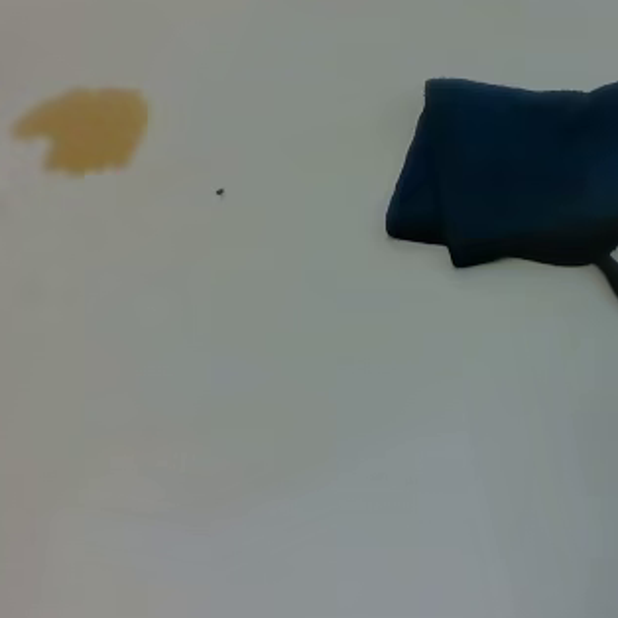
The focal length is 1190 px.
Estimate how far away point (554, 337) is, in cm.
54.8
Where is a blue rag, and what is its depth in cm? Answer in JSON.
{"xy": [532, 168], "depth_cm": 58.0}
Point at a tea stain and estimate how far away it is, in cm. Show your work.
Pixel: (81, 128)
Opposite edges: (12, 131), (144, 131)
Size in the image = 144 - 12 = 132 px
Actual size ≈ 7.1 cm
Distance = focal length · actual size / size in the image = 1190 · 7.1 / 132 = 64.0 cm
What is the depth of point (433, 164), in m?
0.584
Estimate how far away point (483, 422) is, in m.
0.526
